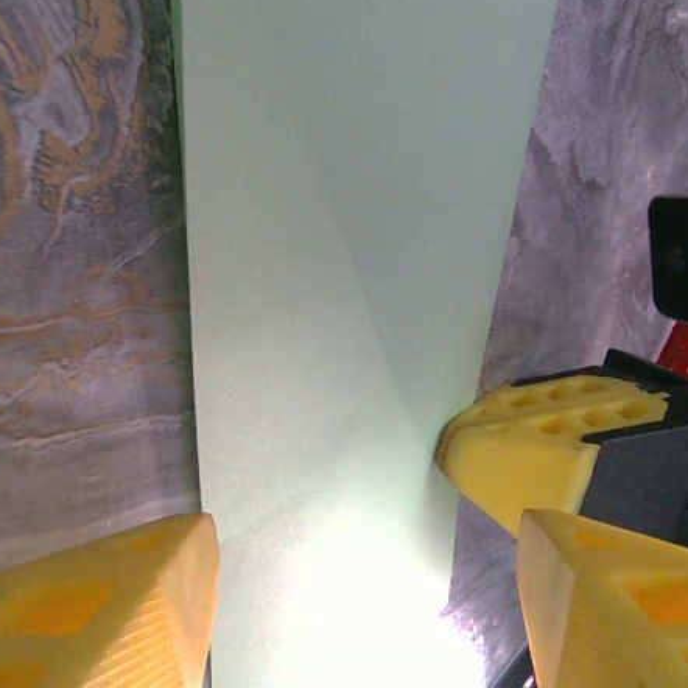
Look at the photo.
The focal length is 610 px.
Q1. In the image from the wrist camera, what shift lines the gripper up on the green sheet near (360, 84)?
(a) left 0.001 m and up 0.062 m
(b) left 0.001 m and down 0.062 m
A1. a

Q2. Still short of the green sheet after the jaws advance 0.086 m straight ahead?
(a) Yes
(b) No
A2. b

